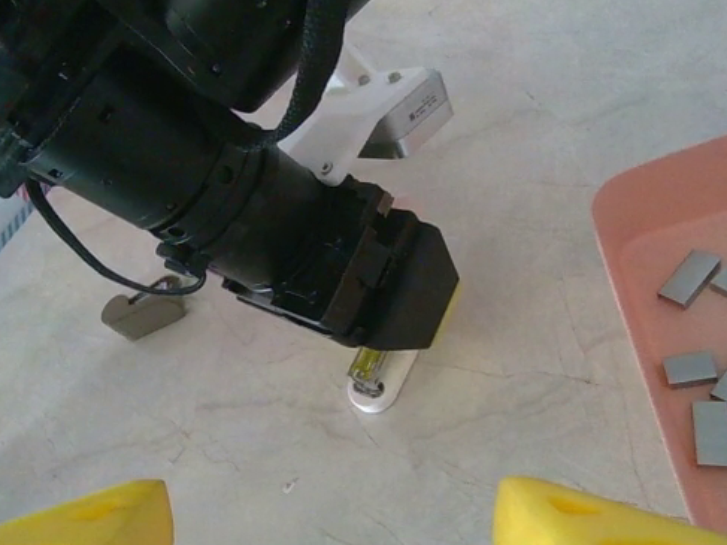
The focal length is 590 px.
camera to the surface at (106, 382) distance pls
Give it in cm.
Roughly 42.4 centimeters from the viewpoint.
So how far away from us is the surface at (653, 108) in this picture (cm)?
Maybe 34.1 centimeters.
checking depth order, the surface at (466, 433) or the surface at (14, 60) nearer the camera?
The surface at (14, 60) is closer to the camera.
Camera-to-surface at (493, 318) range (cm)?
Somewhere near 31.2 centimeters.
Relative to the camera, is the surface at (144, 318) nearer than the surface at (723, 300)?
No
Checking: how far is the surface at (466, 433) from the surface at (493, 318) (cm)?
Somewhere around 6.3 centimeters.
